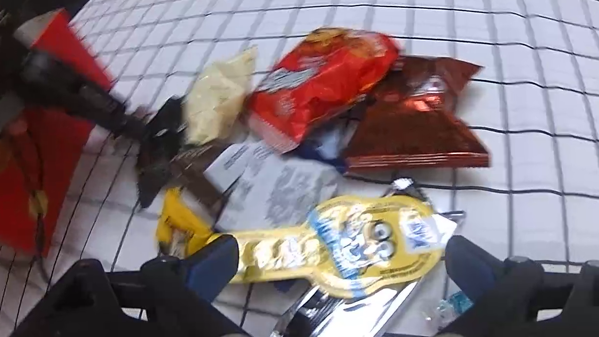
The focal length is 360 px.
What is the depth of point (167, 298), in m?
0.068
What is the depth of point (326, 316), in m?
0.170
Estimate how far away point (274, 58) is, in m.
0.307
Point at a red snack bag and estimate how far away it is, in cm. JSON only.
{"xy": [333, 66], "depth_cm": 21.4}
